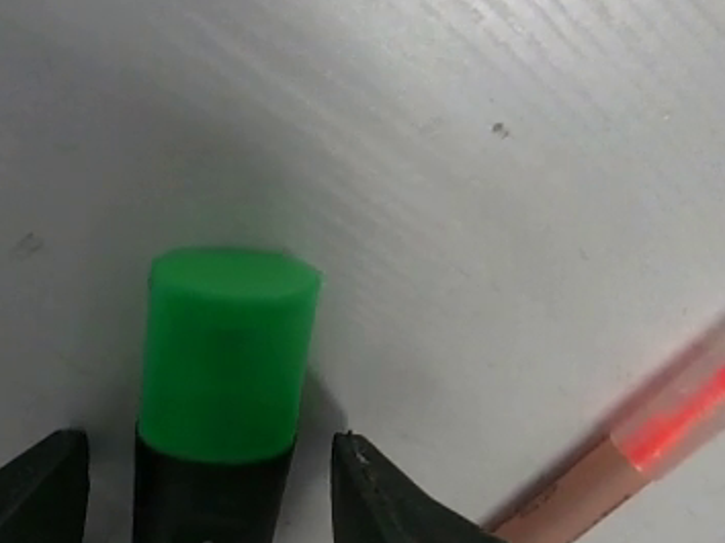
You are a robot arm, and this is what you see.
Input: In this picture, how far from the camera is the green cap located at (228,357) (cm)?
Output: around 12.0 cm
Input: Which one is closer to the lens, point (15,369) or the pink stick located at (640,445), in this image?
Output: point (15,369)
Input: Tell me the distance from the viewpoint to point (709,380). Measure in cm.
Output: around 15.4 cm
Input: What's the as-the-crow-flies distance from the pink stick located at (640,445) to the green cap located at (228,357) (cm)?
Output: around 8.2 cm
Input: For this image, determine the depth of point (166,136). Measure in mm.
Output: around 120 mm
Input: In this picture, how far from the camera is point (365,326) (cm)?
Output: around 14.1 cm
